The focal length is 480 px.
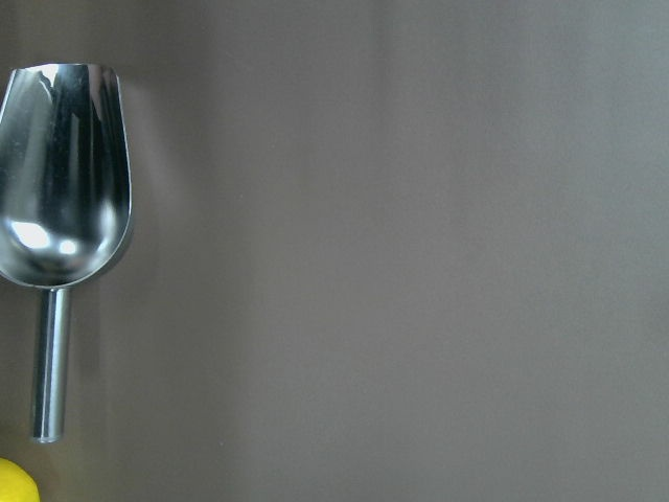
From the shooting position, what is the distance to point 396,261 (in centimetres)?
34.1

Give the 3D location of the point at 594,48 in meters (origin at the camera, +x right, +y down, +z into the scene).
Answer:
(0.174, -0.135, 0.325)

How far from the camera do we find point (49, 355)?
0.297 meters

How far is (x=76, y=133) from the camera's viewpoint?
31.4 centimetres

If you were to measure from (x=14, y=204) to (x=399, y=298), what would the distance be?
261 millimetres

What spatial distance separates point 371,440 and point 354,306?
101 millimetres

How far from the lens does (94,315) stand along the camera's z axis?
346 millimetres

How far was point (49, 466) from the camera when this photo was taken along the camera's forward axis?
1.178ft

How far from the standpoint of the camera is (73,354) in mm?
350

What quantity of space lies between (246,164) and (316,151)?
49 mm

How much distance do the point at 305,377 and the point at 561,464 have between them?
201 mm

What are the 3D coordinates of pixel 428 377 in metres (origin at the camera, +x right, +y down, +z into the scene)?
(0.067, 0.092, 0.350)

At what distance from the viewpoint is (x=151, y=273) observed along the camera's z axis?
0.342 m

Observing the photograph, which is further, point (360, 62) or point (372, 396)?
point (372, 396)

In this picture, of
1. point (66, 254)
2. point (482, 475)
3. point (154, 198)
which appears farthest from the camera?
point (482, 475)

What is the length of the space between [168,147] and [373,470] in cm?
27.5

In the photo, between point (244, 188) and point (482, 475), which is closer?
point (244, 188)

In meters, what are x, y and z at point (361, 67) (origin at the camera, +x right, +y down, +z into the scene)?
(0.017, -0.123, 0.326)

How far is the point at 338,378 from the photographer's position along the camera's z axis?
351 mm

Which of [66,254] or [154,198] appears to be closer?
[66,254]

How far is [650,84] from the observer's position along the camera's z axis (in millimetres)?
327

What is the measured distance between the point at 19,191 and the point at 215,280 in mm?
136

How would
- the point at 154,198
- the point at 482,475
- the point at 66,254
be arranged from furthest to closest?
the point at 482,475 → the point at 154,198 → the point at 66,254
